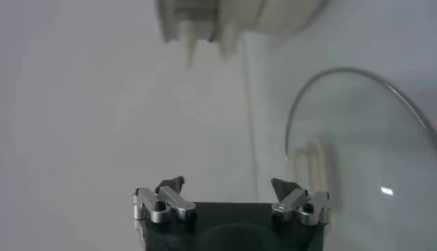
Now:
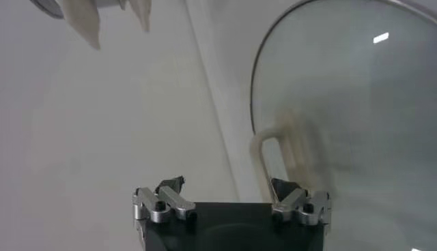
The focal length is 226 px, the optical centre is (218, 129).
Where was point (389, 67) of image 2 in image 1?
[388, 115]
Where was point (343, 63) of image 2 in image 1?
[359, 106]
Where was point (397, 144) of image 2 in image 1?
[389, 166]
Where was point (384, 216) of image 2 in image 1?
[376, 217]
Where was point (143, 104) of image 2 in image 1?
[192, 107]
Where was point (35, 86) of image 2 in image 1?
[112, 83]
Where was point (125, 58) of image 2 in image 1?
[183, 68]
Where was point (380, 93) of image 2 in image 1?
[381, 131]
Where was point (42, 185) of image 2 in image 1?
[105, 162]
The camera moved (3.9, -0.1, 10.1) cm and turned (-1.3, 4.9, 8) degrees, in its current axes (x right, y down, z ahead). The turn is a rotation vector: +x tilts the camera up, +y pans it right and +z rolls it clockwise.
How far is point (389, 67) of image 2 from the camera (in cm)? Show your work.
Match in image 1: (388, 115)
Lens distortion: small
Without the rotation = (388, 115) rotated by (1.3, -4.9, -8) degrees = (356, 90)
Shift in x = 356 - 389 = -33 px
Pixels from centre = 356 - 218 = 138 px
Depth = (focal length * move right - pixels from centre * move ahead) / shift = (226 * 3.9 - 138 * 10.1) / (-33) = (881.4 - 1393.8) / (-33) = -512.4 / (-33) = 15.5 cm
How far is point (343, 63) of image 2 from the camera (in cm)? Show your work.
Match in image 1: (359, 106)
Lens distortion: small
Without the rotation = (359, 106) rotated by (1.3, -4.9, -8) degrees = (329, 85)
Shift in y = 85 - 63 = 22 px
Pixels from centre = 85 - 129 = -44 px
Depth = (focal length * move down - pixels from centre * move ahead) / shift = (226 * (-0.1) - (-44) * 10.1) / 22 = (-22.6 - (-444.4)) / 22 = 421.8 / 22 = 19.2 cm
